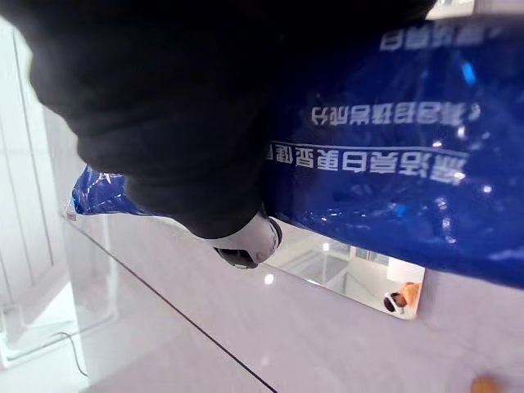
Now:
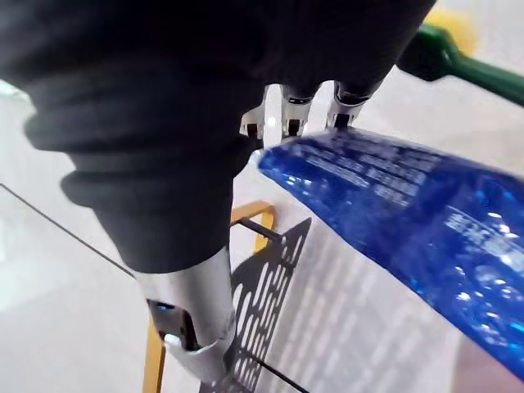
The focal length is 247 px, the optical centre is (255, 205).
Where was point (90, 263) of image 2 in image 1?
[233, 370]
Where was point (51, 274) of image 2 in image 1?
[189, 367]
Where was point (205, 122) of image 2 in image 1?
on the gripper
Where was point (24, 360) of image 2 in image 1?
out of view
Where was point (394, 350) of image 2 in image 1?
out of view
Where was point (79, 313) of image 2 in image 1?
out of view
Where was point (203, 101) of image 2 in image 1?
on the gripper
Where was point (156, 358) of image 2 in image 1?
out of view
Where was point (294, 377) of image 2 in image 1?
out of view
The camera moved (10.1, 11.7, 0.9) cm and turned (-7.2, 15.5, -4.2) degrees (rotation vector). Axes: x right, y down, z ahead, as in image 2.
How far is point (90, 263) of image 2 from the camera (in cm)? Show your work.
In image 1: (233, 370)
Lens distortion: small
Corrected for the turn = (233, 370) rotated by (7.2, -15.5, 4.2) degrees = (155, 333)
Parallax in y = 333 - 263 = 70 px
Pixels from centre = 333 - 205 = 128 px
Depth = (focal length * move down - pixels from centre * move ahead) / parallax = (247 * 11.7 - 128 * 0.9) / 70 = (2889.9 - 115.2) / 70 = 2774.7 / 70 = 39.6 cm
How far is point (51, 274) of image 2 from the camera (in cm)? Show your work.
In image 1: (189, 367)
Lens distortion: small
Corrected for the turn = (189, 367) rotated by (7.2, -15.5, 4.2) degrees = (106, 334)
Parallax in y = 334 - 274 = 60 px
Pixels from centre = 334 - 205 = 129 px
Depth = (focal length * move down - pixels from centre * move ahead) / parallax = (247 * 11.7 - 129 * 0.9) / 60 = (2889.9 - 116.1) / 60 = 2773.8 / 60 = 46.2 cm
